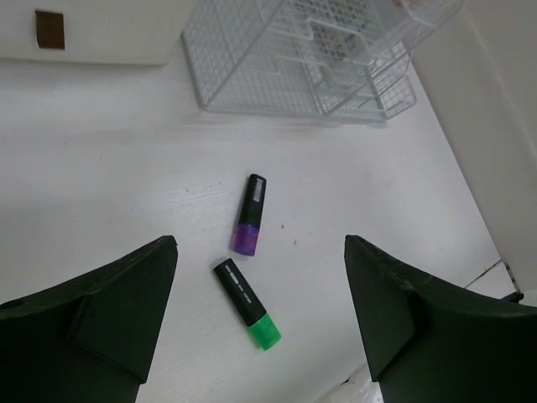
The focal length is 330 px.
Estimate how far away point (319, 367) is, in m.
0.389
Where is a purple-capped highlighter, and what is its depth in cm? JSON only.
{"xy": [248, 226], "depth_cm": 38.1}
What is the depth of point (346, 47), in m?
0.555
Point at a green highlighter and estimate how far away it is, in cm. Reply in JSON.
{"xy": [262, 327], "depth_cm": 34.8}
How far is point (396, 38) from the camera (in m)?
0.503
